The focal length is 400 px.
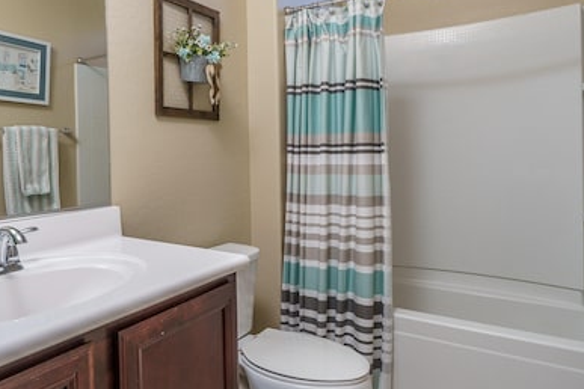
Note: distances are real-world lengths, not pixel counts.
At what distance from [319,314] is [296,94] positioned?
1069 mm

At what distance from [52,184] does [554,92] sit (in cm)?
243

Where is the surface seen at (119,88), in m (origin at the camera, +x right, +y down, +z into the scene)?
(-0.61, -0.38, 1.31)

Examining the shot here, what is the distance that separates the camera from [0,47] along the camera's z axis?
965mm

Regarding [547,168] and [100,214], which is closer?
[100,214]

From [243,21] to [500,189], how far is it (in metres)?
1.69

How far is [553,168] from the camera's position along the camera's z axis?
2314 millimetres

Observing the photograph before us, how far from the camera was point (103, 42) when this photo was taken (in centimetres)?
123

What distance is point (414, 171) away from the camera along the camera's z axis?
2598 mm

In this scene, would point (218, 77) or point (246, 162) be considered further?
point (246, 162)

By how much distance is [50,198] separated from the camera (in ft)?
3.67

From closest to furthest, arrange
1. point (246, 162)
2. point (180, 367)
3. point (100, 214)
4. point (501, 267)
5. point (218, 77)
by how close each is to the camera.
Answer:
point (180, 367), point (100, 214), point (218, 77), point (246, 162), point (501, 267)

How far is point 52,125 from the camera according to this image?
1.11 meters

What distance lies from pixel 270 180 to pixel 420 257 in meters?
1.15

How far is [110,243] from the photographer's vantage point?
1195 mm

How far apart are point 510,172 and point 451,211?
0.37 meters

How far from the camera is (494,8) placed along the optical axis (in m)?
2.39

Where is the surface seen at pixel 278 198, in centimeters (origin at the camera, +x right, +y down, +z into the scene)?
(-8, 1, 203)

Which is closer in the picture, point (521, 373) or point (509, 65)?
point (521, 373)

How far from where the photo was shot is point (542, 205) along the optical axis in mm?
2347

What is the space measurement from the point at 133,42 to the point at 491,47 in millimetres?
1987

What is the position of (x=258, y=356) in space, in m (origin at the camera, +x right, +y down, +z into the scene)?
(-0.13, 0.57, 1.47)

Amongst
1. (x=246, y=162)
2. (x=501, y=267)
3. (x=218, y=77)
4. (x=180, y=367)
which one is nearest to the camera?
(x=180, y=367)
